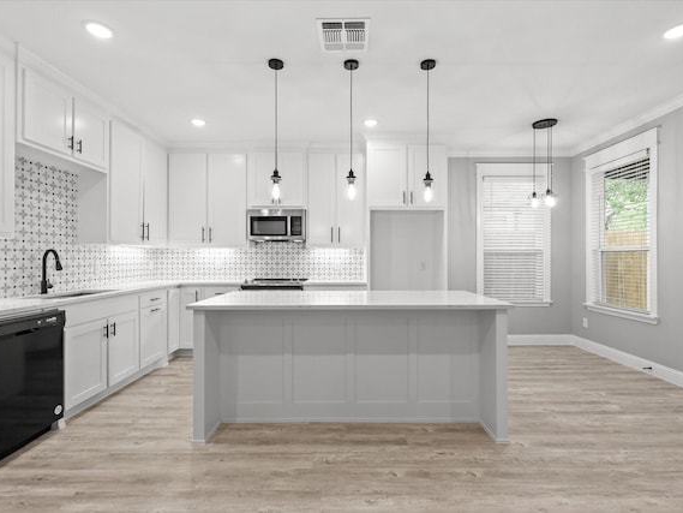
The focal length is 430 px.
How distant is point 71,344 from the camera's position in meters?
3.19

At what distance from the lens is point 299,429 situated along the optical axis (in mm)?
2994

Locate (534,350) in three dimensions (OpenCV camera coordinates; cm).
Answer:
(248, 120, 549)

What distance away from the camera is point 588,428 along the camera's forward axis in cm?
298

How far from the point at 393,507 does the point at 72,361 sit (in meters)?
2.54

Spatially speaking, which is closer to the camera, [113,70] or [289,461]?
[289,461]

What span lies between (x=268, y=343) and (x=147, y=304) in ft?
6.39

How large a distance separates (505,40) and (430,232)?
112 inches

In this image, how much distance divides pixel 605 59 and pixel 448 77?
113cm

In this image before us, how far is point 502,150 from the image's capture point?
5.71 metres

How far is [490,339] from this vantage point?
2863mm

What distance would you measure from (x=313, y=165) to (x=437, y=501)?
418 centimetres

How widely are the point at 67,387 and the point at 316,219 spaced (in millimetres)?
3164

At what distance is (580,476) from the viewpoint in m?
2.35

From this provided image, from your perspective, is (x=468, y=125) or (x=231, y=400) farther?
(x=468, y=125)

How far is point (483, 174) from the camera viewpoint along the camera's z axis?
5.76m

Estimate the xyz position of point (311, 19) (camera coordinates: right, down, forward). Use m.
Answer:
(-0.18, -1.45, 2.65)

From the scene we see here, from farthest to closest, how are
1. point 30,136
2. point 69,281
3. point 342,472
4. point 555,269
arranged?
point 555,269, point 69,281, point 30,136, point 342,472

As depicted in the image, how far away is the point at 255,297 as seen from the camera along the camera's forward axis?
10.4ft

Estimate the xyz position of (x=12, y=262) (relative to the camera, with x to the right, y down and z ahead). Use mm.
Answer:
(-2533, 47, 3368)

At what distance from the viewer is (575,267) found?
5.70 meters

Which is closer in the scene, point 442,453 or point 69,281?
point 442,453

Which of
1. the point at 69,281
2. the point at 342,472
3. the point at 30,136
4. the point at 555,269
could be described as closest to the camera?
the point at 342,472
